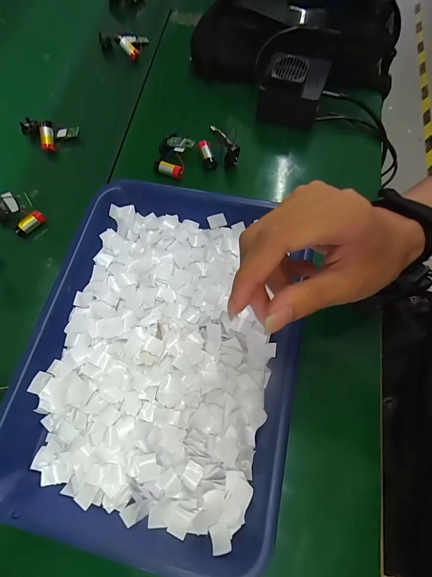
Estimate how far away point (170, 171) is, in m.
0.37
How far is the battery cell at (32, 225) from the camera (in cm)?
35.4
